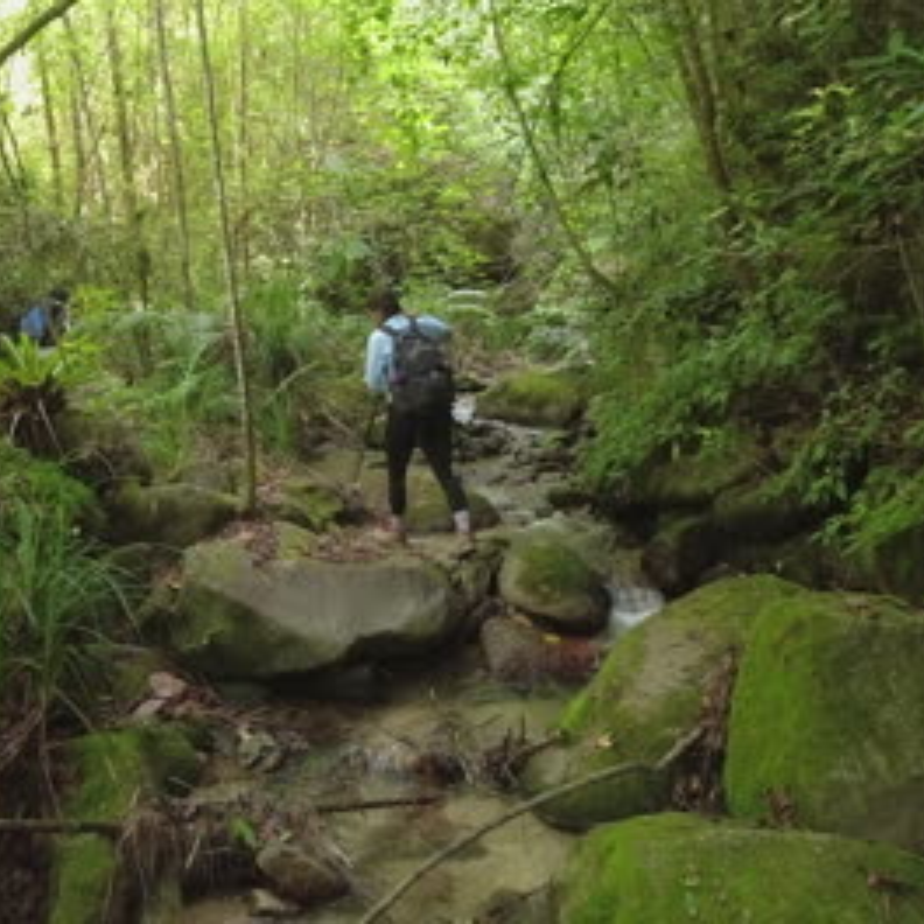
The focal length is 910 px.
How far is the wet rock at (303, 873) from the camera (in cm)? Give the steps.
Edge pixels: (257, 852), (346, 894)
Physical size ~ 39.5 cm
Size in pixels = sqrt((346 - 257)**2 + (894 - 852)**2) = 98 px
Depth = focal length * physical size / size in pixels = 910 * 39.5 / 98 = 366.8 cm
